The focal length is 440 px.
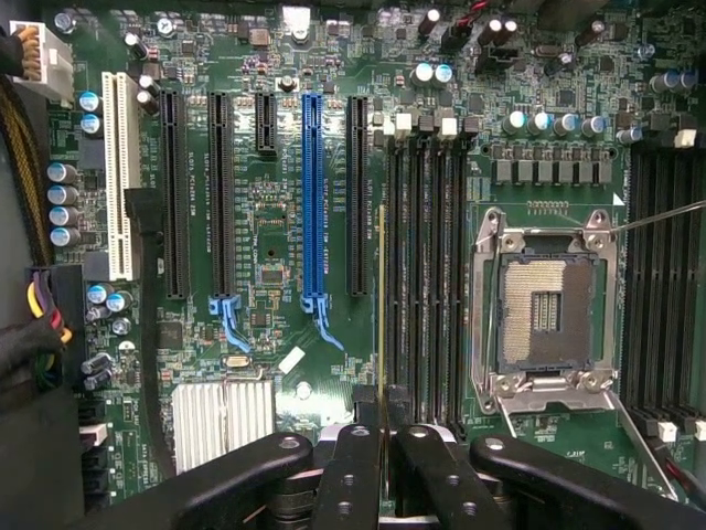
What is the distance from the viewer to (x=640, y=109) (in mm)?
216

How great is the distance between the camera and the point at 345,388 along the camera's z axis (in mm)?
210

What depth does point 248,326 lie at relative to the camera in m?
0.203

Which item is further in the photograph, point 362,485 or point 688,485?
point 688,485

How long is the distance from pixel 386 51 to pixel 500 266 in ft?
0.377

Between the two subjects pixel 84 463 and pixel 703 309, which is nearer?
pixel 84 463

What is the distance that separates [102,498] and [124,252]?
0.381ft

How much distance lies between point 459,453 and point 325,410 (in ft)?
0.387

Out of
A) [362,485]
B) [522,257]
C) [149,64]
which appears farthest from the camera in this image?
[522,257]

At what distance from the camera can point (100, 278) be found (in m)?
0.189

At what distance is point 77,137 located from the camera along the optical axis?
0.188 m

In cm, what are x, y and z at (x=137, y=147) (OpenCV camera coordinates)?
(-9.3, -5.3, 18.7)

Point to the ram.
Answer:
(381, 319)

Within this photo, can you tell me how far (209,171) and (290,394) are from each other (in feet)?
0.361

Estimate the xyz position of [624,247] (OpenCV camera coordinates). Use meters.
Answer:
(0.140, -0.012, 0.221)

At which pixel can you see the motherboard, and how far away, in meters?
(266,233), 0.201 meters

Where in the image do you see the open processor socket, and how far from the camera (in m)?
(546, 315), 0.217 m

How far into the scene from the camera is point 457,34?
0.189m

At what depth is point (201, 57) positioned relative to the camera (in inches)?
7.55

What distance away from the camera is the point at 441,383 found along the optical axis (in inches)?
8.33
